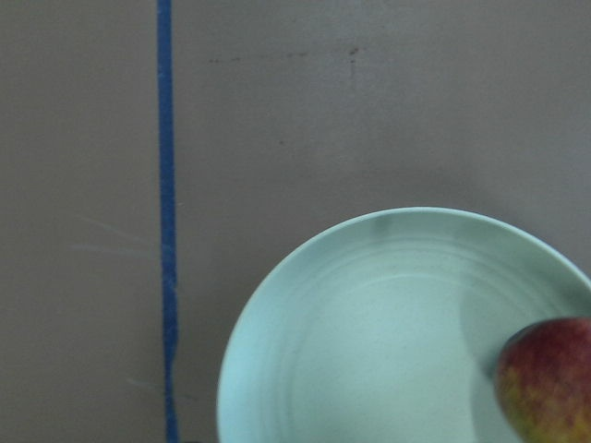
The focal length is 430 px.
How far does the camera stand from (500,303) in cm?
24.3

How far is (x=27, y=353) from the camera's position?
282mm

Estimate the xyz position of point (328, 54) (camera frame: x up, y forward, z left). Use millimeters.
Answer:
(107, 276, -20)

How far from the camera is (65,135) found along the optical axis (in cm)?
28.8

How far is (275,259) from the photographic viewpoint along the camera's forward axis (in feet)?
0.889

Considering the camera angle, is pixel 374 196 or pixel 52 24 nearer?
pixel 374 196

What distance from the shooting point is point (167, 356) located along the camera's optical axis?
27.4cm

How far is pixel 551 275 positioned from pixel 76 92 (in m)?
0.316

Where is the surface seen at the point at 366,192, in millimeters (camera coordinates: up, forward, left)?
(17, 268, -44)

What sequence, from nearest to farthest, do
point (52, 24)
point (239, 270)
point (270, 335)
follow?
1. point (270, 335)
2. point (239, 270)
3. point (52, 24)

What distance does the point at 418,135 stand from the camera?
26.7 cm

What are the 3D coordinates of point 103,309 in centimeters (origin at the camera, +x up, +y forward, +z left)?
(-5.9, 27.9, 12.6)

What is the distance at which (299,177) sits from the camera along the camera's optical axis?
0.273 metres

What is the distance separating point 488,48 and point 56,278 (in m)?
0.316

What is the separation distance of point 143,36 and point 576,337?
1.021 ft

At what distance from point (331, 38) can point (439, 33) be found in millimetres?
68

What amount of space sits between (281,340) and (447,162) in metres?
0.148

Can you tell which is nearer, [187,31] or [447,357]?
[447,357]

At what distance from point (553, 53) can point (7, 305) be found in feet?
1.274

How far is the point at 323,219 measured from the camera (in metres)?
0.270

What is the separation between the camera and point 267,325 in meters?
0.249

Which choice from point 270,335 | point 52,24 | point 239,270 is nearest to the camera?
point 270,335
